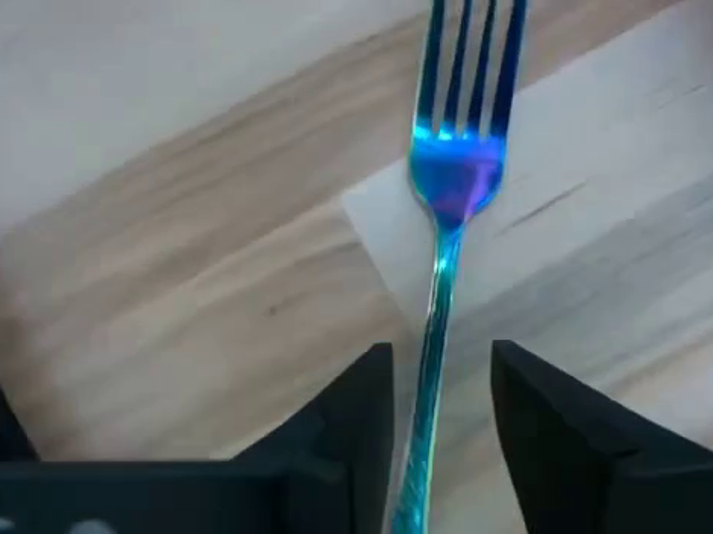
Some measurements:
For the TCP to aim directly at the fork at pixel (457,158), the required in-plane correction is 6 mm right and 41 mm up.
The sideways correction needed to align the end effector with the thin handle at pixel (410,525) is 6 mm left.
Measured along the approach axis, the fingertips are short of the fork at pixel (457,158) by 38 mm.
